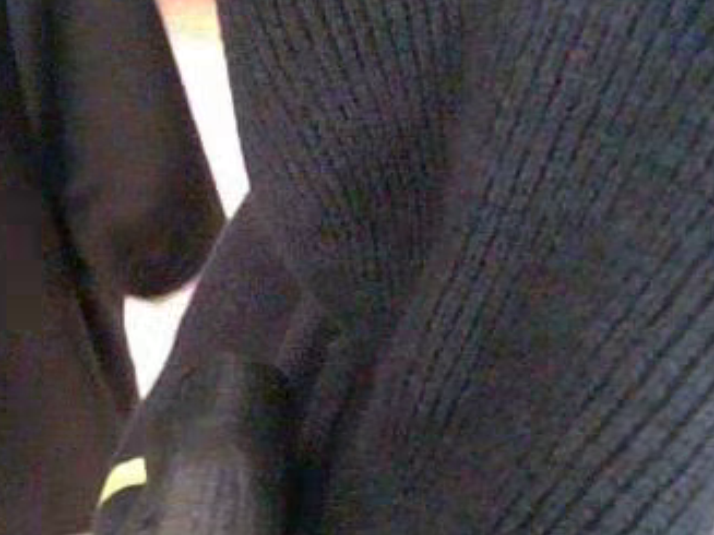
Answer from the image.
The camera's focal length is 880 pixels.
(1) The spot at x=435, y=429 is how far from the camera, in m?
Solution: 0.06
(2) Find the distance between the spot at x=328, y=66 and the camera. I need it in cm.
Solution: 7
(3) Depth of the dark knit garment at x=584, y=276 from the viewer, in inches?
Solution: 2
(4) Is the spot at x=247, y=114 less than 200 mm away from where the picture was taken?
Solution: Yes
